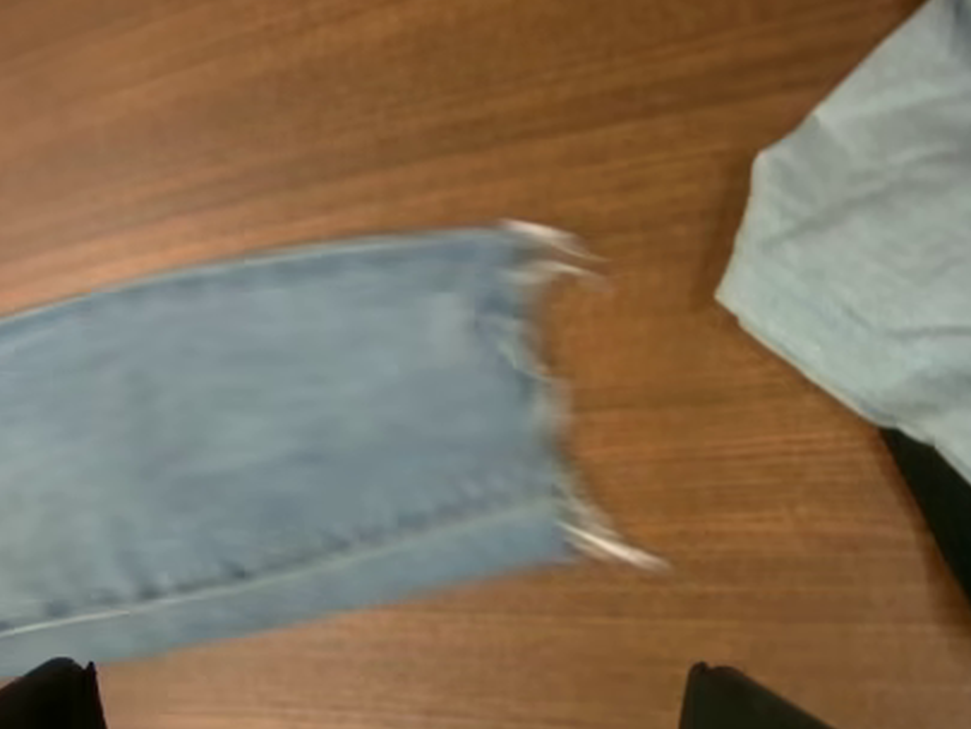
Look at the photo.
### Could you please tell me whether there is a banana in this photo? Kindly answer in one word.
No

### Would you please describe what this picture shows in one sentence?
A piece of blue denim with a frayed end lies on a brown wood-grain surface, with a pale, wrinkled cloth at the right and dark gripper tips at the bottom edge.

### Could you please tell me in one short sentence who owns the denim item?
I'm sorry, but the photo can't show who owns it.

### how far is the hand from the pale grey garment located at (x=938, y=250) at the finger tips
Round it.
It measures 9 inches.

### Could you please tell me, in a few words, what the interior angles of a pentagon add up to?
540 degrees

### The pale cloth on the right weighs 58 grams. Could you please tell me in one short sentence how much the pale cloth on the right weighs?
The pale cloth on the right weighs 58 grams.

